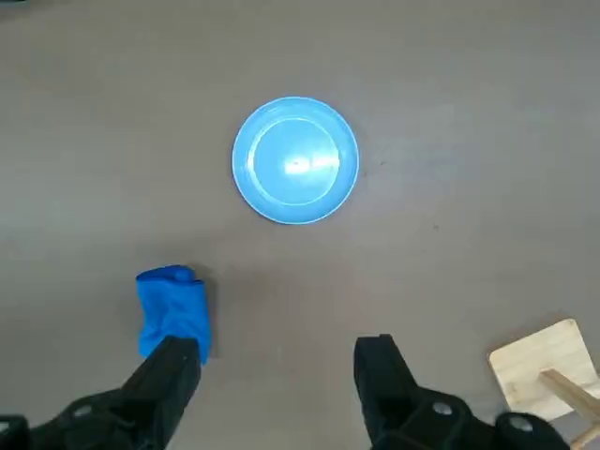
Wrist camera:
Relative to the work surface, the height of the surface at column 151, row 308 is 0.032 meters.
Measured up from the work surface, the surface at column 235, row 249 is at 0.000 meters.
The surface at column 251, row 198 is 0.016 meters above the work surface.
